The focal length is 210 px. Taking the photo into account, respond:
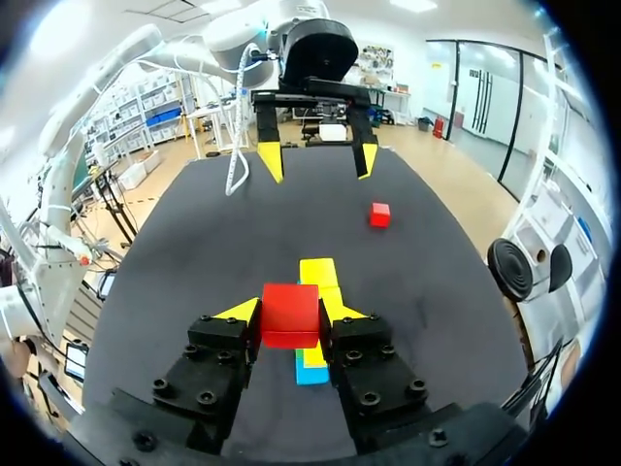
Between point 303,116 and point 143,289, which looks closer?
point 143,289

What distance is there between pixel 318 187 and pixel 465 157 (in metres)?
3.718

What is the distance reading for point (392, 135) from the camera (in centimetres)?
303.7

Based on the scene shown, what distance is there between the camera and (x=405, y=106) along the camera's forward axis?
3.572 m

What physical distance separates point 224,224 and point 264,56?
28.0 centimetres

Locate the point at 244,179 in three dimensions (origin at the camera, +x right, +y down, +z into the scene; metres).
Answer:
(-0.123, -0.109, 0.458)

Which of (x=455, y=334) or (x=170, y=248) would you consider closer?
(x=455, y=334)

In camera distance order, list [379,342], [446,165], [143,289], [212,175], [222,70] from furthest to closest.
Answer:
1. [446,165]
2. [212,175]
3. [222,70]
4. [143,289]
5. [379,342]

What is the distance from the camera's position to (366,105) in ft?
0.643

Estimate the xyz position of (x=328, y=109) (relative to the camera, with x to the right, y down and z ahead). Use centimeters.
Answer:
(38.7, -142.8, 220.3)

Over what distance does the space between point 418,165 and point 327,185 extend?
2.388 meters

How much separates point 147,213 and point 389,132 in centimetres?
387.3

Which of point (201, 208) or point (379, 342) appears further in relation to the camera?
point (201, 208)

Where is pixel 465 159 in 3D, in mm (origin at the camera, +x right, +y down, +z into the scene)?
(2826, -1111, 2442)

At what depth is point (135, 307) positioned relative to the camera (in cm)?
22.3

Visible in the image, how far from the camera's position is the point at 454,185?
1.838 metres

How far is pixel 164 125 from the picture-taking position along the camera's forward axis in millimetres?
3465

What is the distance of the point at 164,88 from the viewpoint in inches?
112.65

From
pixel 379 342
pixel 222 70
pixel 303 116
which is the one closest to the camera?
pixel 379 342

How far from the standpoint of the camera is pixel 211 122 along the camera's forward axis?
3.293 metres

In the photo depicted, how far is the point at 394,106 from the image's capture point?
3.604 meters

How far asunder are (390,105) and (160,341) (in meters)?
4.948

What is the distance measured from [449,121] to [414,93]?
1054mm
